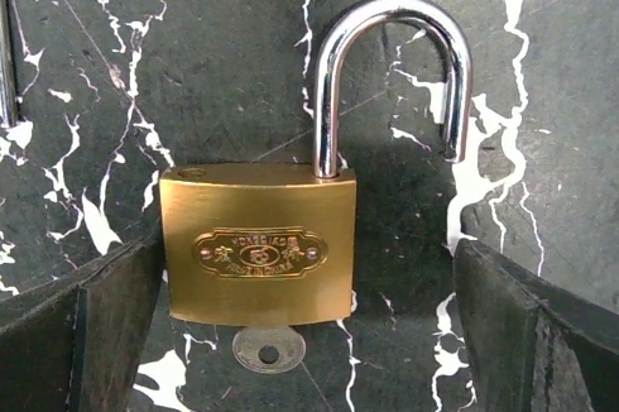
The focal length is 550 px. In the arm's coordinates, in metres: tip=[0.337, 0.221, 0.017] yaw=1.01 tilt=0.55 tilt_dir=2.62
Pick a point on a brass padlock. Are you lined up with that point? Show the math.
Brass padlock: pixel (255, 218)
Spot straight below the gripper: (304, 251)
Error right in the image ≈ -0.011 m
Error up in the image ≈ 0.016 m
Image right, in the arm's axes = (cos(yaw), sin(yaw)) = (cos(1.01), sin(1.01)) = (0.532, 0.847)
Image up, in the arm's axes = (-sin(yaw), cos(yaw)) = (-0.847, 0.532)
Move = error right × image right + error up × image up = -0.011 × (0.532, 0.847) + 0.016 × (-0.847, 0.532) = (-0.019, -0.001) m
New position = tip + move = (0.337, 0.221) + (-0.019, -0.001) = (0.318, 0.220) m
Length of the move = √((-0.019)² + (-0.001)²) = 0.019 m
Lined up (within 0.02 m)? 0.019 < 0.02, so yes
